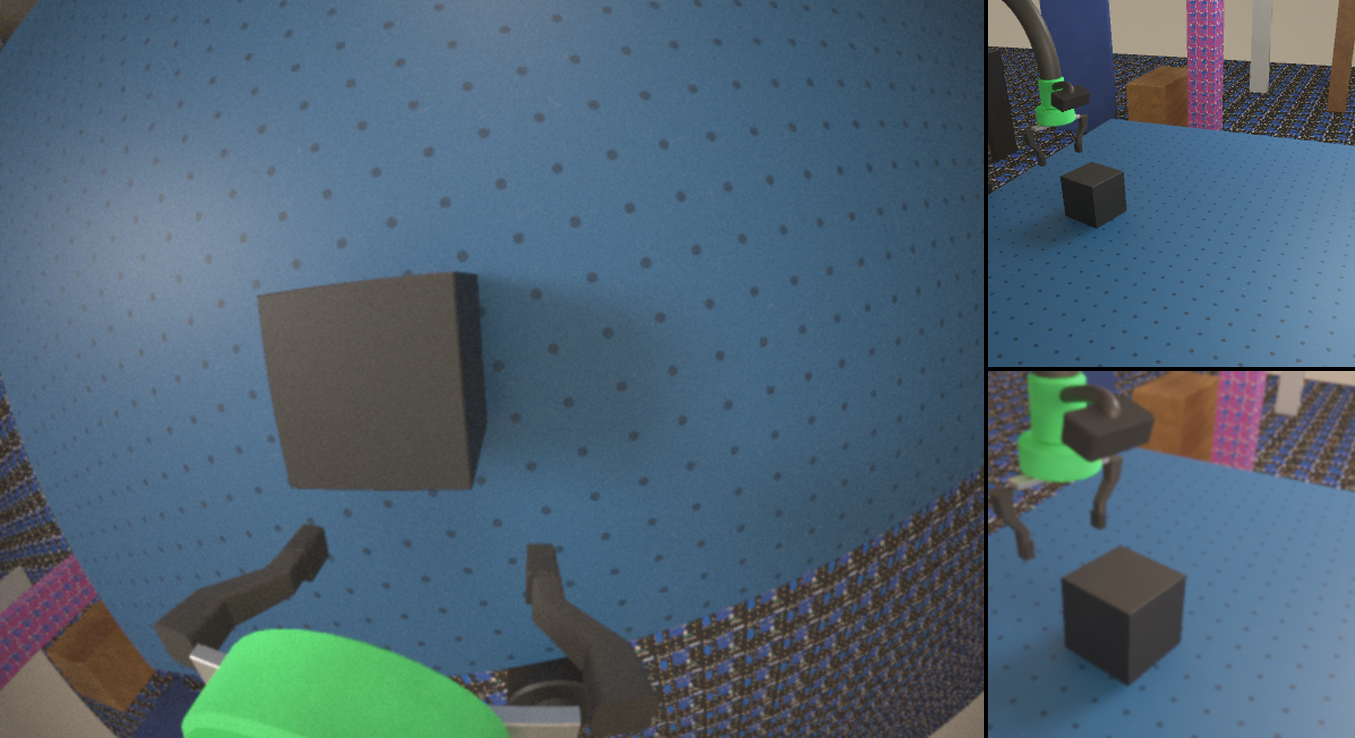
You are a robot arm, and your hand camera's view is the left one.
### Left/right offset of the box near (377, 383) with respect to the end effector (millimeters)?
21 millimeters left, more or less.

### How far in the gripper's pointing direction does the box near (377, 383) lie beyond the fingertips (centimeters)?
3.0 centimeters.

